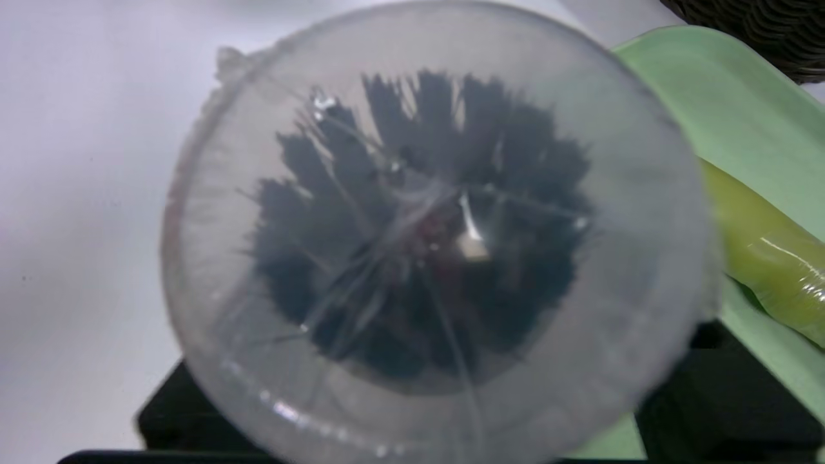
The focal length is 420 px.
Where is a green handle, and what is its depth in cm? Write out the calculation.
Location: (767, 257)
Opposite edges: (741, 283), (790, 218)
Span in pixels = sqrt((790 - 741)^2 + (283 - 218)^2) = 81 px
Physical span: about 2.9 cm
Depth = focal length * physical span / span in pixels = 420 * 2.9 / 81 = 15.0 cm
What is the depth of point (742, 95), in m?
0.208
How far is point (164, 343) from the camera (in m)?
0.185
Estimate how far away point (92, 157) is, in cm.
23.4
